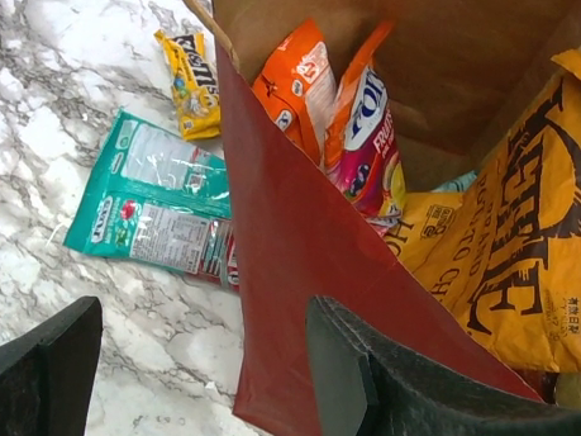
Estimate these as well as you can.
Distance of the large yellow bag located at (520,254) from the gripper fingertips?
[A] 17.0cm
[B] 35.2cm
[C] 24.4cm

A

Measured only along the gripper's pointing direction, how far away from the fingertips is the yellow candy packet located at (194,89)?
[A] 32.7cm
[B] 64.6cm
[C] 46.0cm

A

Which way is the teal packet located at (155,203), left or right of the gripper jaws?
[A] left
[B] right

A

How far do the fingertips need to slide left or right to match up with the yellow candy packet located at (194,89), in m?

0.018m to the left

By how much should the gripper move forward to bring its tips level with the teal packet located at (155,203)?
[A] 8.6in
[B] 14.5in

A

